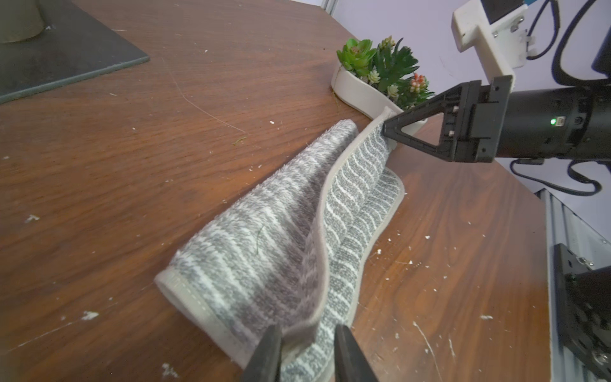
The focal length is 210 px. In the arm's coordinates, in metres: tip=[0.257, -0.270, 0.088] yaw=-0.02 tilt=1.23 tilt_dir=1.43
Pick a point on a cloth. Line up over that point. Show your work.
Cloth: at (270, 265)
Spot straight below the gripper: (272, 349)
Offset right in the picture ≈ -0.011 m
Offset up in the picture ≈ 0.043 m
Picture right, in the arm's axes = (cos(yaw), sin(yaw)) = (cos(-0.02), sin(-0.02)) = (1.000, -0.020)
Picture up, in the arm's axes = (-sin(yaw), cos(yaw)) = (0.020, 1.000)
Move = offset right × picture right + offset up × picture up = -0.011 × (1.000, -0.020) + 0.043 × (0.020, 1.000) = (-0.010, 0.043) m
Goal = tip + move = (0.257, -0.270) + (-0.010, 0.043) = (0.247, -0.227) m
Length of the move = √((-0.010)² + 0.043²) = 0.044 m
Lined up before the move (within 0.02 m)? 0.044 ≥ 0.02, so no
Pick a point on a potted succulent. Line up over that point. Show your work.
Potted succulent: at (376, 80)
Spot straight below the gripper: (272, 349)
Offset right in the picture ≈ 0.111 m
Offset up in the picture ≈ 0.319 m
Picture right, in the arm's axes = (cos(yaw), sin(yaw)) = (cos(-0.02), sin(-0.02)) = (1.000, -0.020)
Picture up, in the arm's axes = (-sin(yaw), cos(yaw)) = (0.020, 1.000)
Move = offset right × picture right + offset up × picture up = 0.111 × (1.000, -0.020) + 0.319 × (0.020, 1.000) = (0.117, 0.317) m
Goal = tip + move = (0.257, -0.270) + (0.117, 0.317) = (0.374, 0.047) m
Length of the move = √(0.117² + 0.317²) = 0.338 m
Lined up before the move (within 0.02 m)? 0.338 ≥ 0.02, so no
